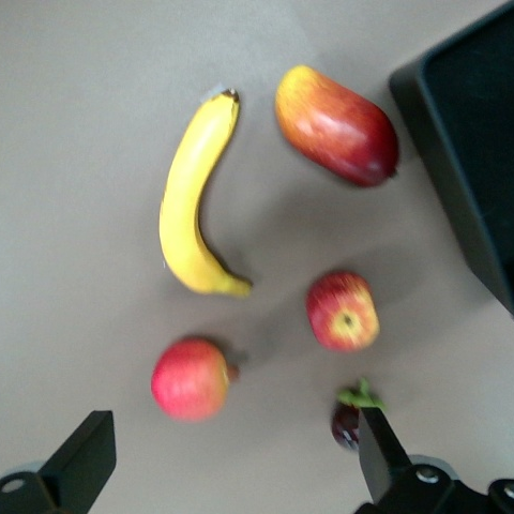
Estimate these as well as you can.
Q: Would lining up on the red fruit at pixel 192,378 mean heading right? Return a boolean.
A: false
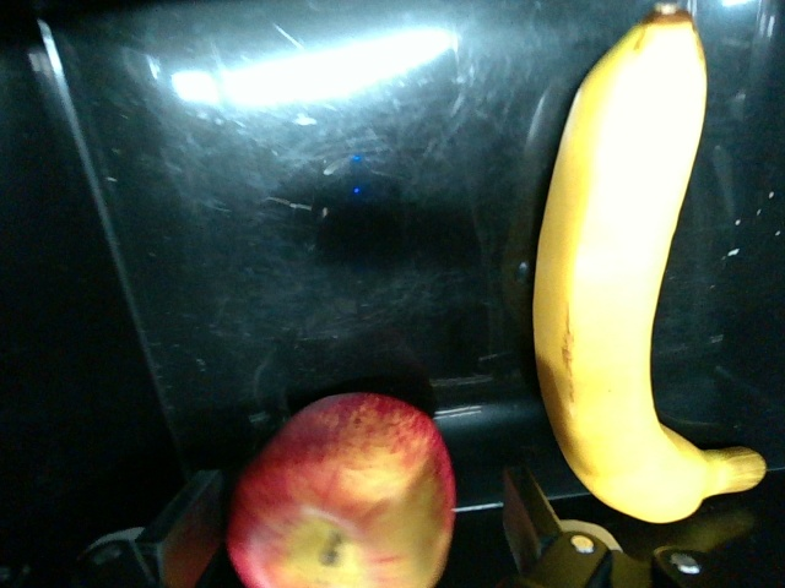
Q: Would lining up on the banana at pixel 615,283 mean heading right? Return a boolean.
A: true
